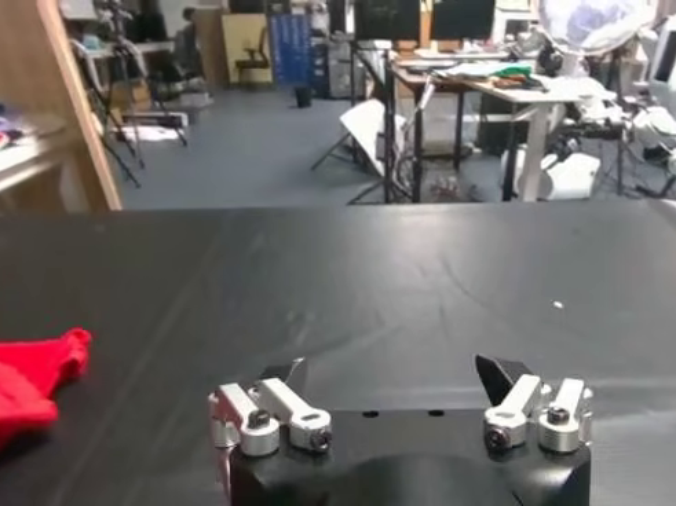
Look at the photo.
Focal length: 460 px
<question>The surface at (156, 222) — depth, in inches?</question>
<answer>24.0 inches</answer>
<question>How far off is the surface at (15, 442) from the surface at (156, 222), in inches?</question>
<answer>13.6 inches</answer>
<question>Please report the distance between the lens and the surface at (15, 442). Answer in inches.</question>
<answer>12.0 inches</answer>
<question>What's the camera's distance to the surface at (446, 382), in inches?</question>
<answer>12.7 inches</answer>
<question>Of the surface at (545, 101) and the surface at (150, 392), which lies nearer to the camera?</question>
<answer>The surface at (150, 392)</answer>
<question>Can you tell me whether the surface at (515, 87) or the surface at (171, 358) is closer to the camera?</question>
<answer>The surface at (171, 358)</answer>
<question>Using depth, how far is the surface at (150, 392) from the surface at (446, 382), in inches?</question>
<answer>8.5 inches</answer>
